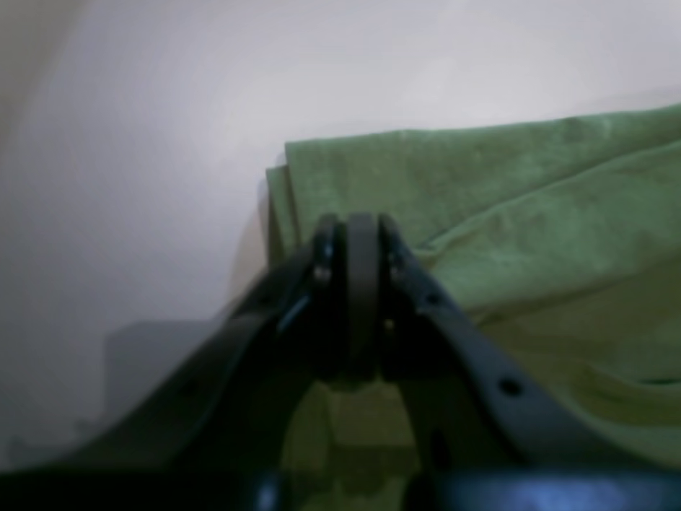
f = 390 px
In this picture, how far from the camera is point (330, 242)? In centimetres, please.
10.5
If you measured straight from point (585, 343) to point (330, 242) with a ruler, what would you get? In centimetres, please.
10.5
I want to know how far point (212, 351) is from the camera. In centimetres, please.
7.0
